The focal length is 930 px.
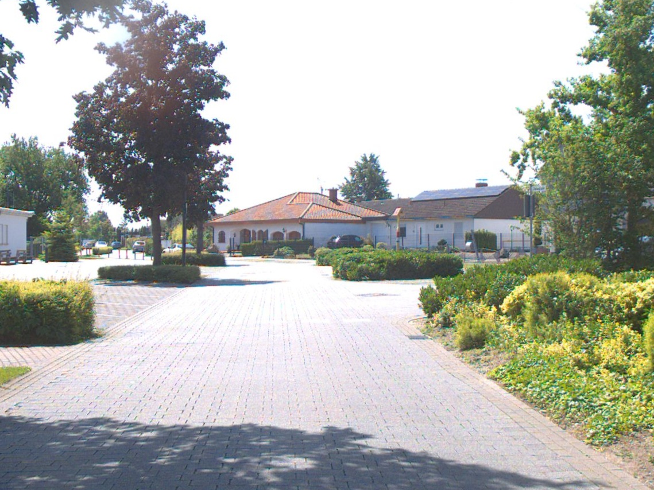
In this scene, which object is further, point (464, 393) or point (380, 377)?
point (380, 377)

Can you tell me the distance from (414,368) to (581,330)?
2.01 m

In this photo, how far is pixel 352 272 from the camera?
113 feet

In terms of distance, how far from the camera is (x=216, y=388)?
380 inches

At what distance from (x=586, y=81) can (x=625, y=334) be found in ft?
73.3

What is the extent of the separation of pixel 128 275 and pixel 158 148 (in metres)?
4.76

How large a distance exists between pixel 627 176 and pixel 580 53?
4981 mm

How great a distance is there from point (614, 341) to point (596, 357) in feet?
1.39

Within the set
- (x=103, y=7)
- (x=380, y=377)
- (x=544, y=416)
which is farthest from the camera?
(x=380, y=377)

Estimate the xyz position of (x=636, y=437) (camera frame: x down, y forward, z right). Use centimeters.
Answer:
(138, 708, 233)

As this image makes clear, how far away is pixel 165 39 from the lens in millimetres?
35321

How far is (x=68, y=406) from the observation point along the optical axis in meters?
8.79

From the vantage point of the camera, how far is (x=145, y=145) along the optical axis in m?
34.0

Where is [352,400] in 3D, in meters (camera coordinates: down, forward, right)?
(1.41, 8.81, 0.25)

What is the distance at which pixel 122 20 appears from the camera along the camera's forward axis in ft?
23.5

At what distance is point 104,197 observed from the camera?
36070 millimetres

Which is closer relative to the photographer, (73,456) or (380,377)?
(73,456)

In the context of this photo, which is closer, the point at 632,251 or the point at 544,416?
the point at 544,416

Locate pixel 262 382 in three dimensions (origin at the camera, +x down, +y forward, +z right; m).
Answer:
(1.41, 9.95, -0.69)

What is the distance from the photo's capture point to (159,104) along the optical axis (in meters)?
34.0

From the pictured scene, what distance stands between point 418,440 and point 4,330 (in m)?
8.40

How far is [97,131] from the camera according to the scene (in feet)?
115

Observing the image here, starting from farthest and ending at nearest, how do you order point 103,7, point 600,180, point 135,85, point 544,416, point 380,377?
1. point 135,85
2. point 600,180
3. point 380,377
4. point 544,416
5. point 103,7
